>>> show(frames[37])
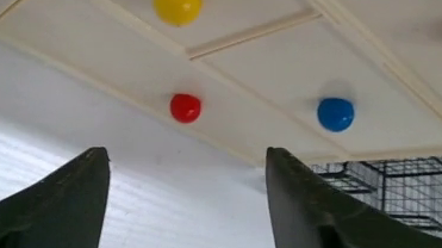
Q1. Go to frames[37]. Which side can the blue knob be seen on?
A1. right

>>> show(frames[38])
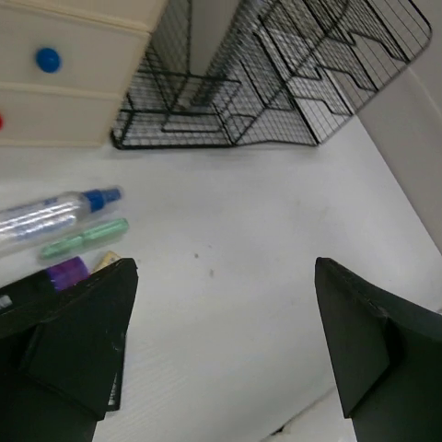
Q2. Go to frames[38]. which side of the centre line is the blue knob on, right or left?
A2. left

